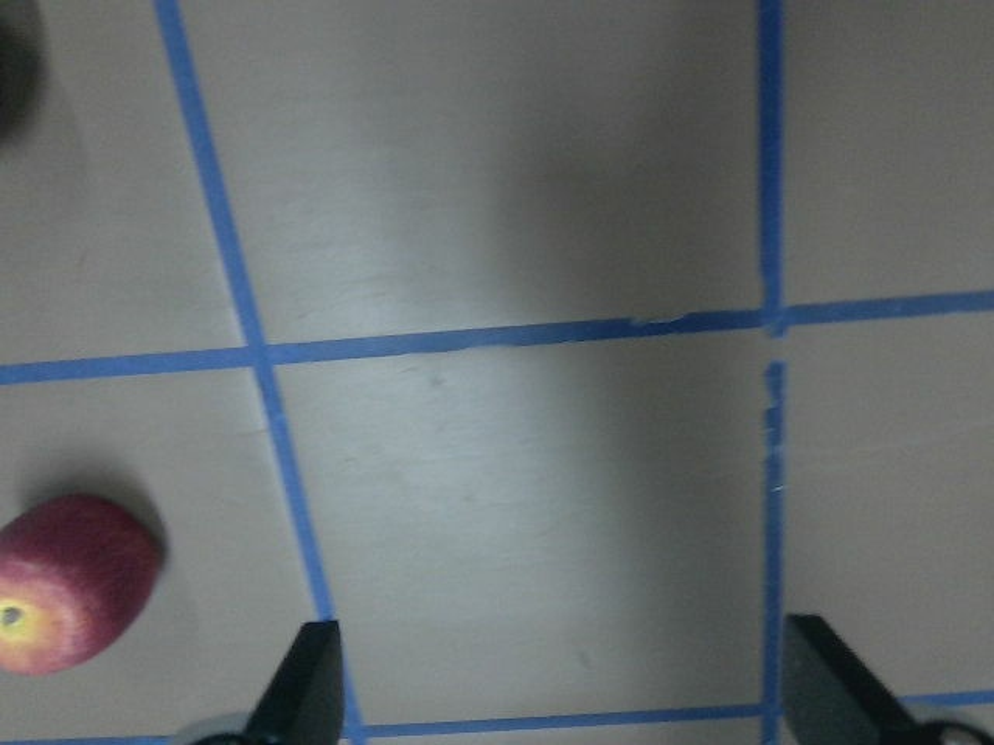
**Fingertips: closer than 60 centimetres to the red apple at [69, 582]? Answer yes or no.**
Yes.

